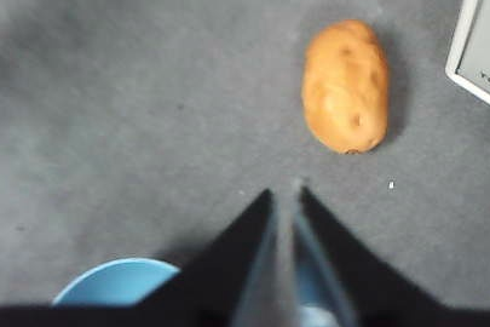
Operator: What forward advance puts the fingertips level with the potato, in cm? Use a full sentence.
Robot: The gripper's remaining advance to be level with the potato is 22.3 centimeters.
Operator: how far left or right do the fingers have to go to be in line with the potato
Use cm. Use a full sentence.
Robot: I need to move sideways to line up with the potato, and the move is 3.7 centimeters right.
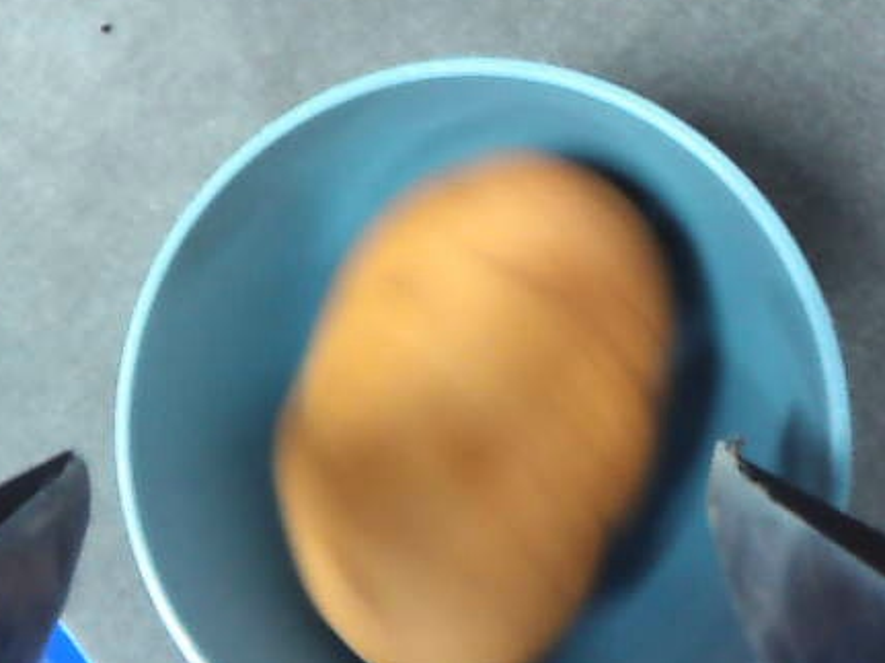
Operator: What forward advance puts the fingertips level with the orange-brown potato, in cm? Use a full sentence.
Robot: The gripper's remaining advance to be level with the orange-brown potato is 1.7 centimeters.
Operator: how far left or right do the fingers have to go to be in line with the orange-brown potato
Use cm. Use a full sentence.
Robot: I need to move sideways to line up with the orange-brown potato, and the move is 1.0 centimeters right.
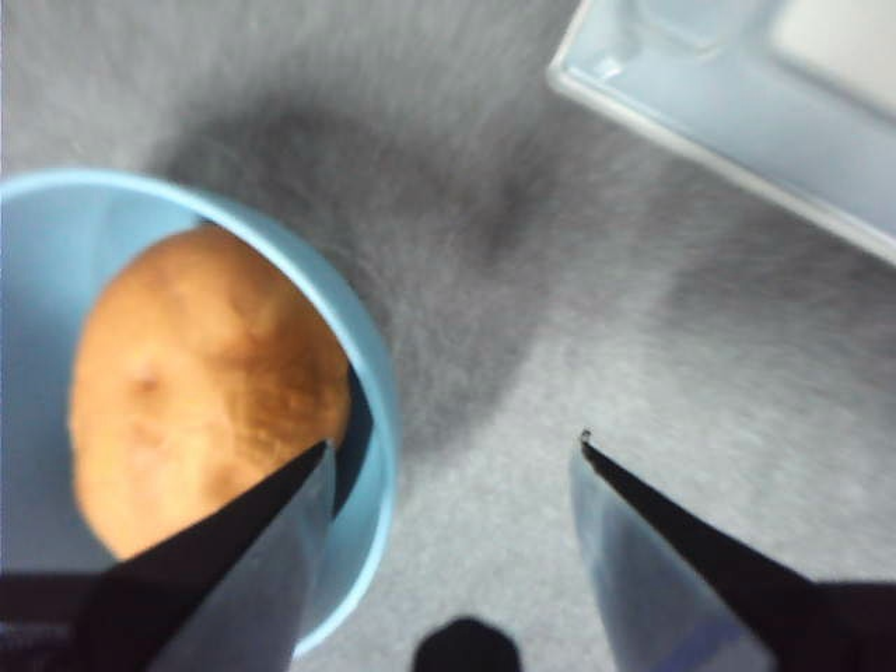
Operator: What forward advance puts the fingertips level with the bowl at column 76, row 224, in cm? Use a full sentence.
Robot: The gripper's remaining advance to be level with the bowl is 3.0 centimeters.
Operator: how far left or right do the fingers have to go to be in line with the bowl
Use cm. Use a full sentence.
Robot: I need to move sideways to line up with the bowl, and the move is 8.8 centimeters left.
